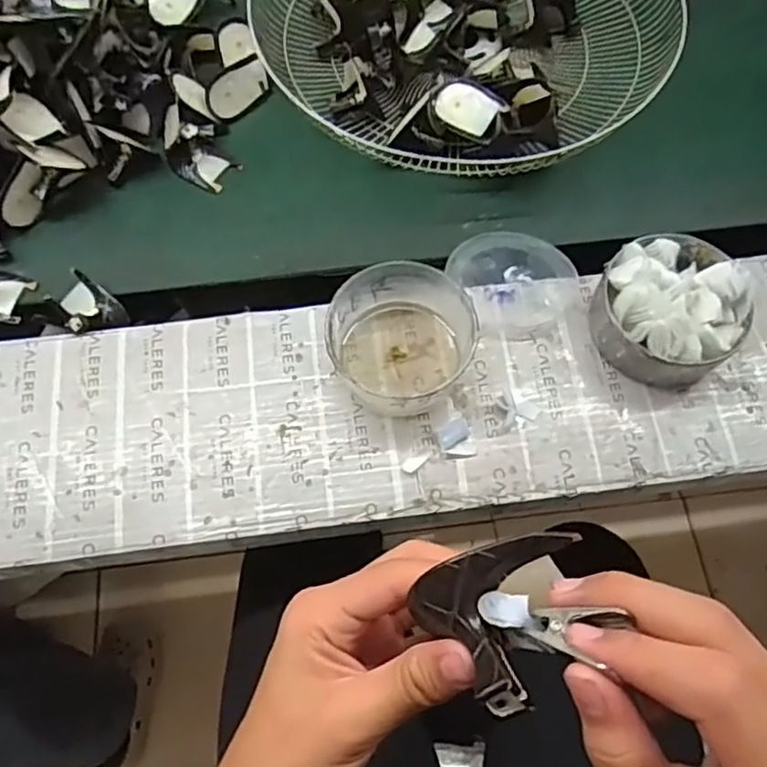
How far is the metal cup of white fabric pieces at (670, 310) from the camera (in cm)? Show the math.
Edges: (589, 310), (753, 310)
Physical span ≈ 13.6 cm
Apparent span = 753 - 589 = 164 px
Focal length ≈ 650 px
Distance = focal length * physical span / apparent span = 650 * 13.6 / 164 = 53.9 cm
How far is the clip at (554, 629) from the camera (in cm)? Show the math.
Edges: (492, 591), (625, 628)
Physical span ≈ 4.7 cm
Apparent span = sqrt((625 - 492)^2 + (628 - 591)^2) = 138 px
Distance = focal length * physical span / apparent span = 650 * 4.7 / 138 = 22.1 cm
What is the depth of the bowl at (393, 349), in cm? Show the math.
Edges: (402, 261), (402, 417)
Physical span ≈ 12.8 cm
Apparent span = 417 - 261 = 156 px
Distance = focal length * physical span / apparent span = 650 * 12.8 / 156 = 53.3 cm
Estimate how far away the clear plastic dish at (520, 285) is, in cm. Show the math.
Edges: (474, 236), (548, 326)
Physical span ≈ 10.7 cm
Apparent span = sqrt((548 - 474)^2 + (326 - 236)^2) = 117 px
Distance = focal length * physical span / apparent span = 650 * 10.7 / 117 = 59.4 cm
